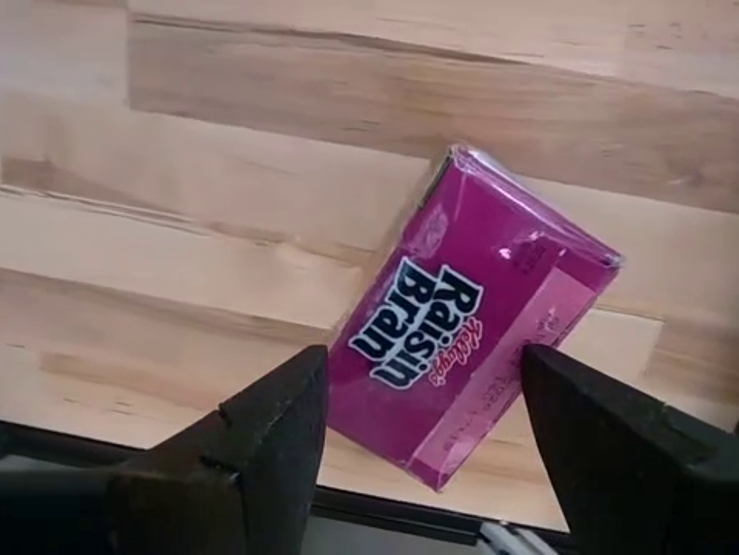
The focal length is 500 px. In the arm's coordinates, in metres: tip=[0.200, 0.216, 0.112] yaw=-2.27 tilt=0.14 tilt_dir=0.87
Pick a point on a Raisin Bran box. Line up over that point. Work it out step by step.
Raisin Bran box: pixel (493, 275)
Going straight down, the gripper lands at: (432, 362)
Error right in the image ≈ 0.012 m
Error up in the image ≈ 0.020 m
Image right, in the arm's axes = (cos(yaw), sin(yaw)) = (cos(-2.27), sin(-2.27)) = (-0.644, -0.765)
Image up, in the arm's axes = (-sin(yaw), cos(yaw)) = (0.765, -0.644)
Move = error right × image right + error up × image up = 0.012 × (-0.644, -0.765) + 0.020 × (0.765, -0.644) = (0.008, -0.022) m
Goal = tip + move = (0.200, 0.216) + (0.008, -0.022) = (0.208, 0.194) m
Length of the move = √(0.008² + (-0.022)²) = 0.023 m
Lined up already (within 0.02 m)? 0.023 ≥ 0.02, so no
